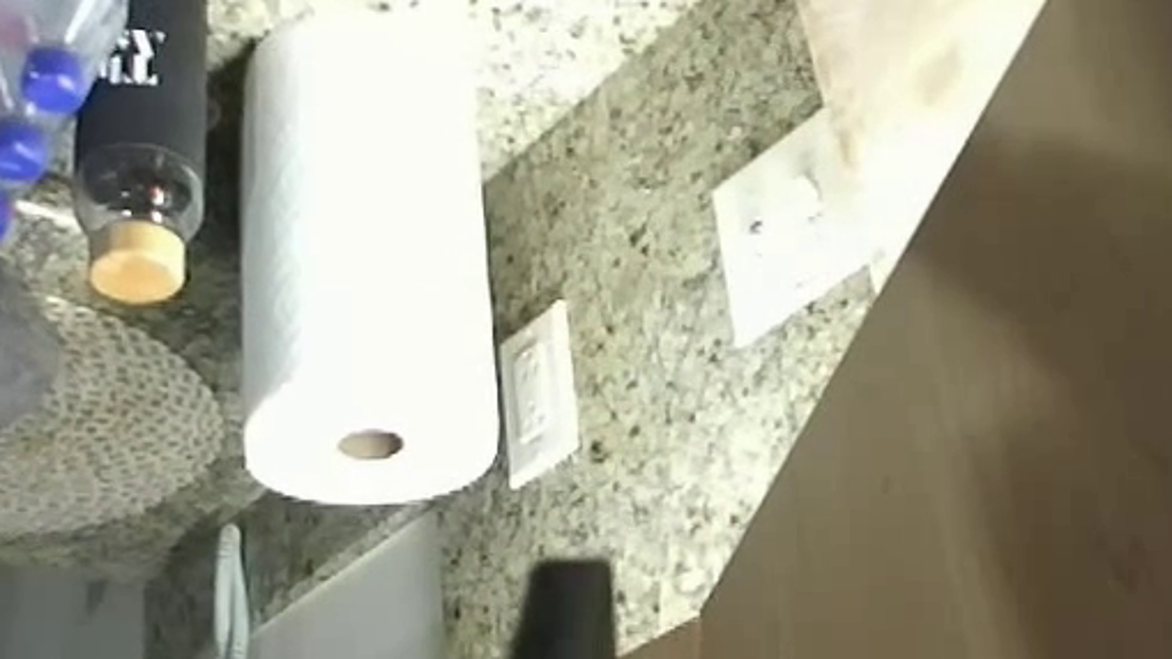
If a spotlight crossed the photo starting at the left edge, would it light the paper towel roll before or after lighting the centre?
before
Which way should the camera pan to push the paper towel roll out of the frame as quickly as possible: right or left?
right
